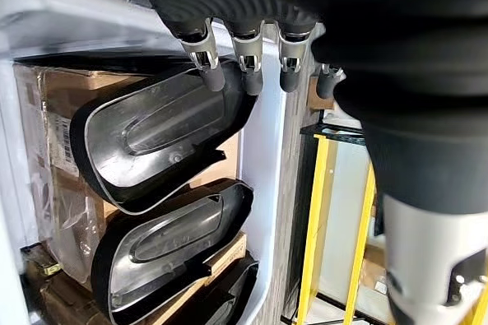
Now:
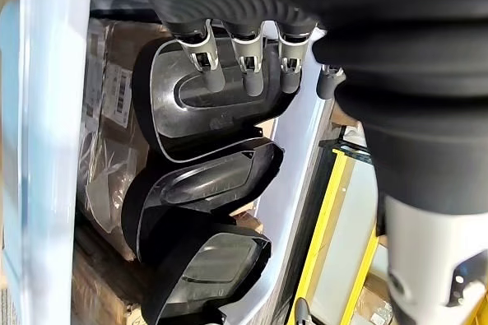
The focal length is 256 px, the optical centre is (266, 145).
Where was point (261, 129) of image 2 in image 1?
[222, 151]
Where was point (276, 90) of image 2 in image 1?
[234, 104]
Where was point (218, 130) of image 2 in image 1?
[179, 163]
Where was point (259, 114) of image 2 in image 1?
[221, 132]
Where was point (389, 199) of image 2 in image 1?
on the gripper
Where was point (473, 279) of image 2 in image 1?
on the gripper
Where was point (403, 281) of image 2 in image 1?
on the gripper
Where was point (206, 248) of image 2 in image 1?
hidden
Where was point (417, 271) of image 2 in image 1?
on the gripper
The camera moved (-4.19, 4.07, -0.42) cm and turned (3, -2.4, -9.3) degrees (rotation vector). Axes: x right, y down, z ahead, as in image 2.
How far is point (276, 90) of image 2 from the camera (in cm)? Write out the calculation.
In image 1: (234, 104)
Lens distortion: small
Without the rotation = (234, 104) rotated by (-3, 2.4, 9.3) degrees = (251, 114)
Parallax in x = 251 − 276 = -25 px
Pixels from centre = 251 − 266 = -15 px
Depth = (focal length × move right − pixels from centre × move ahead) ÷ parallax = (256 × (-4.19) − (-15) × (-0.42)) ÷ (-25) = (-1072.64 − 6.3) ÷ (-25) = -1078.94 ÷ (-25) = 43.2 cm
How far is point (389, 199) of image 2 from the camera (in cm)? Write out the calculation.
In image 1: it moves with the camera, so can't triangulate
Depth ≈ 6.6 cm
